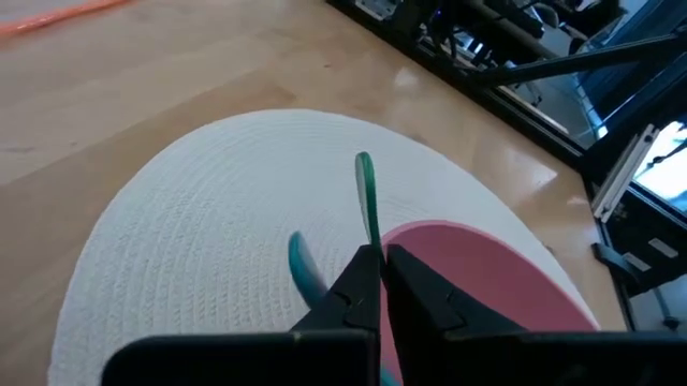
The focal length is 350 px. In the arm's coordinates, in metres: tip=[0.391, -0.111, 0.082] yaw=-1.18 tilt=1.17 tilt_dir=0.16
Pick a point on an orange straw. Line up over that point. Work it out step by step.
Orange straw: pixel (32, 23)
Spot straight below the gripper: (276, 356)
Offset right in the image ≈ -0.209 m
Offset up in the image ≈ 0.201 m
Image right, in the arm's axes = (cos(yaw), sin(yaw)) = (cos(-1.18), sin(-1.18)) = (0.381, -0.925)
Image up, in the arm's axes = (-sin(yaw), cos(yaw)) = (0.925, 0.381)
Move = offset right * image right + offset up * image up = -0.209 * (0.381, -0.925) + 0.201 * (0.925, 0.381) = (0.106, 0.270) m
Target = tip + move = (0.391, -0.111) + (0.106, 0.270) = (0.497, 0.159) m
Length of the move = sqrt(0.106^2 + 0.270^2) = 0.290 m
Lined up already (within 0.02 m)? 0.290 >= 0.02, so no
